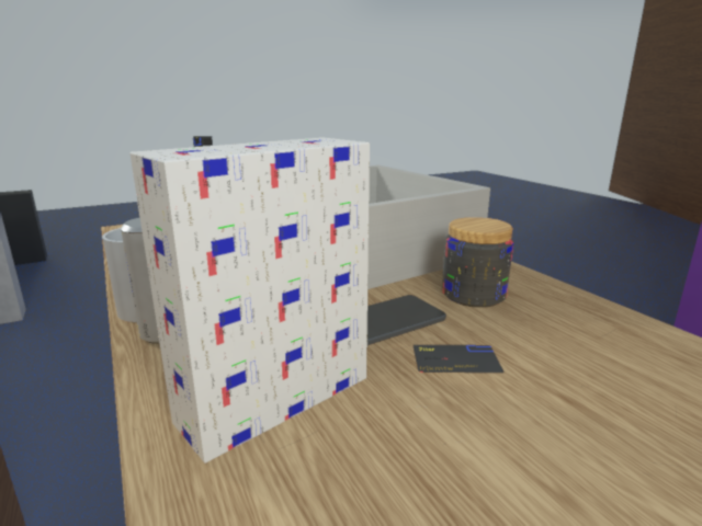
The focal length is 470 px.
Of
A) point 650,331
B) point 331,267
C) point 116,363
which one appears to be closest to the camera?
point 331,267

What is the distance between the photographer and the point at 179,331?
1.065ft

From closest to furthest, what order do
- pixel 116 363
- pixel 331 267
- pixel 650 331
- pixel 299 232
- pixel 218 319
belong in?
pixel 218 319, pixel 299 232, pixel 331 267, pixel 116 363, pixel 650 331

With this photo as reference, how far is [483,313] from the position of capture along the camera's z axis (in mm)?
590

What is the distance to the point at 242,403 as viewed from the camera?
0.361 meters

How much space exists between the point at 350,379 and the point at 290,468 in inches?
4.40

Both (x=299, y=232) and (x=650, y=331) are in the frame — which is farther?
(x=650, y=331)

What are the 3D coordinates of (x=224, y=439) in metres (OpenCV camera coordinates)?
(-0.097, 0.136, 0.358)

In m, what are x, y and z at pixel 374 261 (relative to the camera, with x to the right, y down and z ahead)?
(0.033, -0.002, 0.656)

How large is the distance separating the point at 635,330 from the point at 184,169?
1.736 feet

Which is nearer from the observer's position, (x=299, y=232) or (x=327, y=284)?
(x=299, y=232)

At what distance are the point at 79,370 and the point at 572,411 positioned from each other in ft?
6.396

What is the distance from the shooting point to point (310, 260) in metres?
0.369

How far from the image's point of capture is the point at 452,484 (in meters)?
0.333

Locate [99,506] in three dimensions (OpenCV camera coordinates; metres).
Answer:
(-0.673, 0.652, 1.248)

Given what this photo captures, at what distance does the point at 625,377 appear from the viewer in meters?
0.459

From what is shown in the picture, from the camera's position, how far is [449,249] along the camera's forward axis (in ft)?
1.987

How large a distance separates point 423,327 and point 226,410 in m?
0.273

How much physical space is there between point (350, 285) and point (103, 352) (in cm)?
193.5

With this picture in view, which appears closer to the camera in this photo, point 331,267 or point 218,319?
point 218,319

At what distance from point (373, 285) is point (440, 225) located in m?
0.142

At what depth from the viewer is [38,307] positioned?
2403mm

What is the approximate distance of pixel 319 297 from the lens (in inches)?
15.21
